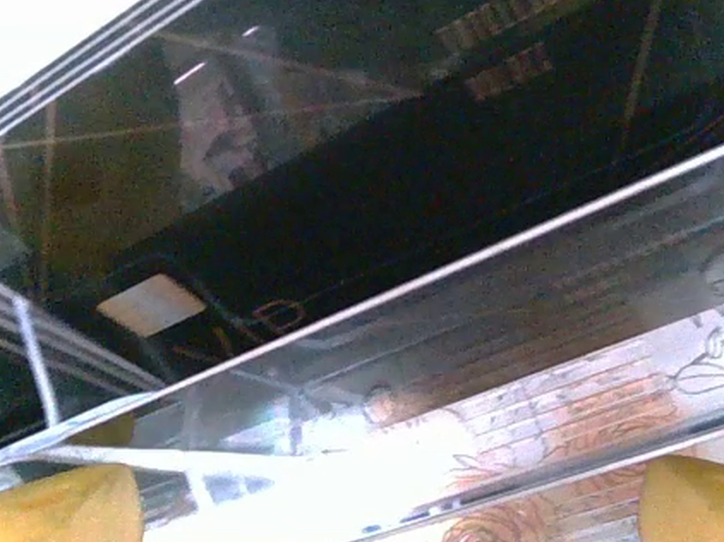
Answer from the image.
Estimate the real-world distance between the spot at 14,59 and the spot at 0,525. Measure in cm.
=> The direct distance between the spot at 14,59 and the spot at 0,525 works out to 19.7cm.
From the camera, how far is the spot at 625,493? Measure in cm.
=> Along the camera's viewing axis, the spot at 625,493 is 14.5cm out.
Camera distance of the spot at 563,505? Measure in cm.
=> The spot at 563,505 appears at a camera distance of 15.0cm.
